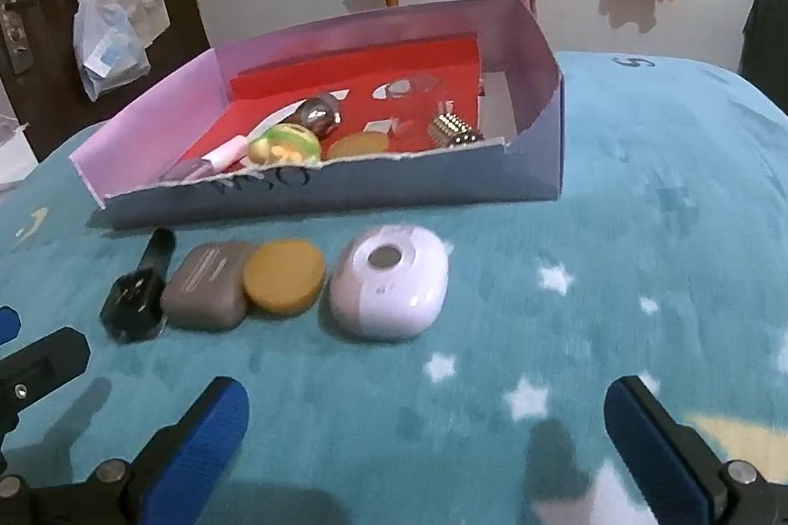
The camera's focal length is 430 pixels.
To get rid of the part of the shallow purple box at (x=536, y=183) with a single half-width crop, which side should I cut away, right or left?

right

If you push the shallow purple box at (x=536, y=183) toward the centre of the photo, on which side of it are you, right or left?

right

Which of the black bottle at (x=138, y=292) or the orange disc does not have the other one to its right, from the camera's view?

the orange disc

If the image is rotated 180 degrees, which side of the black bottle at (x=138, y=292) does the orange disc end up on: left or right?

left

